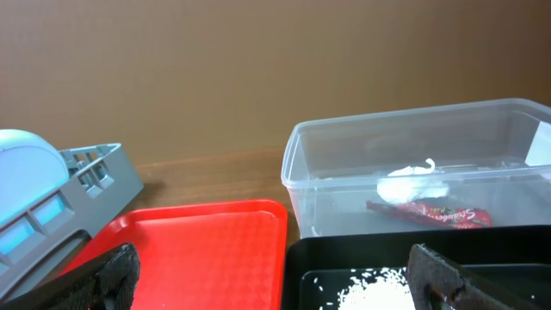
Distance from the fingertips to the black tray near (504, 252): 29 cm.
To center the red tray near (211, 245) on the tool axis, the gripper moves 8 cm to the left and 20 cm down.
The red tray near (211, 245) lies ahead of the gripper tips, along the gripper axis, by 22 cm.
